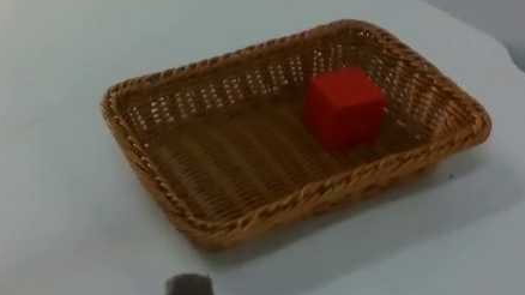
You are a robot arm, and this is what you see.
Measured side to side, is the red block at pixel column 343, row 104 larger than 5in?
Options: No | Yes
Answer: No
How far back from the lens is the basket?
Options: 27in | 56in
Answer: 27in
